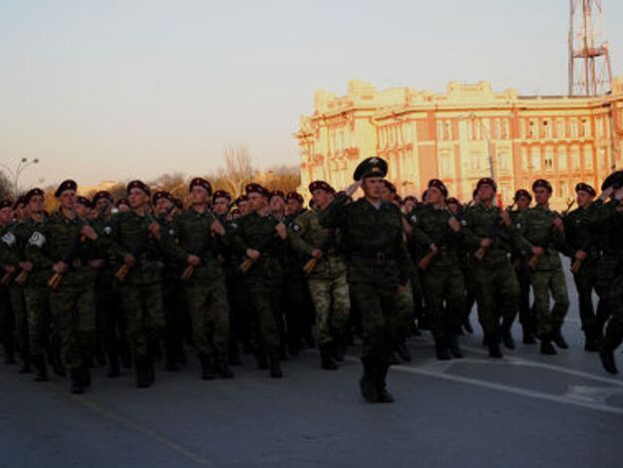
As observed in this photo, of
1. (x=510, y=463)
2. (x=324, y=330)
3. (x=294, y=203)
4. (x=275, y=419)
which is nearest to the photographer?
(x=510, y=463)

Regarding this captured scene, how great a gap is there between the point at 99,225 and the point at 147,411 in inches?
122

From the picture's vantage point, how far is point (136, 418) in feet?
33.4

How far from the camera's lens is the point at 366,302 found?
1056 cm

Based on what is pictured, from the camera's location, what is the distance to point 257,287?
13.4 m

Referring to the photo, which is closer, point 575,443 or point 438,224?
point 575,443

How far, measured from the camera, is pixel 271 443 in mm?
8670

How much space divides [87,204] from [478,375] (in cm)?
691

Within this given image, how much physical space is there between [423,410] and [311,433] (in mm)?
1361

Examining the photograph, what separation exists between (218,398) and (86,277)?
7.48ft

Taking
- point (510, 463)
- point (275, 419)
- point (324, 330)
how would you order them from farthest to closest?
1. point (324, 330)
2. point (275, 419)
3. point (510, 463)

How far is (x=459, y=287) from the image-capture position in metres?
14.3

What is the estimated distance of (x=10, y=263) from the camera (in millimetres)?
14013

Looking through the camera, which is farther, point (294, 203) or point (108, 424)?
point (294, 203)

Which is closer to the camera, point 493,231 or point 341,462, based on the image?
point 341,462

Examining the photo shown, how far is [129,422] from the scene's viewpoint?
9997 millimetres

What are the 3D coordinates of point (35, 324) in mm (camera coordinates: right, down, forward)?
(-3163, 1039, 13321)

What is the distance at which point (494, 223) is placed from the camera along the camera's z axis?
46.3 feet

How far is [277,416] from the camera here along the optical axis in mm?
9936

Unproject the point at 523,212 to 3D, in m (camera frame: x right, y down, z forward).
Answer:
(2.75, -0.28, 15.11)

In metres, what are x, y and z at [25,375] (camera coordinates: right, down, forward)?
(-3.51, 1.73, 14.25)

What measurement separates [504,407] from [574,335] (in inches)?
244

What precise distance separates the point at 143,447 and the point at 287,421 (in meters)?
1.40
